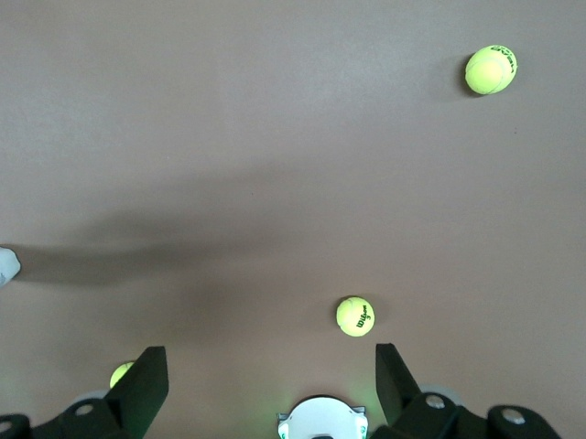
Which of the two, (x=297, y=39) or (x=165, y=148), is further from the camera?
(x=165, y=148)

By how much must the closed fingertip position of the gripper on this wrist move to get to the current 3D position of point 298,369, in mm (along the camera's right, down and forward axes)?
(18, 247, 562)

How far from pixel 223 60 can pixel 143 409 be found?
0.540 m

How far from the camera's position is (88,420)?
9.9cm

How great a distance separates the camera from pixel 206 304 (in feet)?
2.253

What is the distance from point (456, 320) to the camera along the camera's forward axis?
0.683 metres

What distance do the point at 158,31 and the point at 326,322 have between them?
22.95 inches

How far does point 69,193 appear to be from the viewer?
2.063 ft

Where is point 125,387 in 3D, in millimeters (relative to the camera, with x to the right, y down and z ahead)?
(-59, 58, 122)

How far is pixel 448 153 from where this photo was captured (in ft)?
1.941

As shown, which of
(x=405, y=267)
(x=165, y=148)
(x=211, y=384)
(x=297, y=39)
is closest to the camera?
(x=297, y=39)

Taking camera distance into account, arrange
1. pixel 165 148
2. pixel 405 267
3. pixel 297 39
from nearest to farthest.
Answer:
pixel 297 39
pixel 165 148
pixel 405 267

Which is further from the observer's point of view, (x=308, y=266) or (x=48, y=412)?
(x=48, y=412)

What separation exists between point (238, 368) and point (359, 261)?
33.7 centimetres

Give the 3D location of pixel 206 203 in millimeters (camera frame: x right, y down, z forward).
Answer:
(-157, -31, 628)

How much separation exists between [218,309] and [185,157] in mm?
296

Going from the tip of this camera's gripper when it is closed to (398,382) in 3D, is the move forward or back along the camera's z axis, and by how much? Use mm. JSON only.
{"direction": "back", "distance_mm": 45}

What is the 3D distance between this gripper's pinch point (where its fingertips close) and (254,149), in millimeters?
474

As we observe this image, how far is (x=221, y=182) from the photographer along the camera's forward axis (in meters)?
0.616

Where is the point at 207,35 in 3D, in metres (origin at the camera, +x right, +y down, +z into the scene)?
(-0.137, -0.290, 0.548)

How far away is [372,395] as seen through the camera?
740 millimetres

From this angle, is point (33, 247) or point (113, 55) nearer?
point (113, 55)

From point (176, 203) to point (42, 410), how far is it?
0.583 metres

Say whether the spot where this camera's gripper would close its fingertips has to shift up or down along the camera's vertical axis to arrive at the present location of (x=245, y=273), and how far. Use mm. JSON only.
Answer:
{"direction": "down", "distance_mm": 40}

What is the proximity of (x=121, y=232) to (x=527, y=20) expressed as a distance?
29.73 inches

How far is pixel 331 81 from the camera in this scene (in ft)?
1.850

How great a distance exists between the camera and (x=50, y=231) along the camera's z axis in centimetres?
65.1
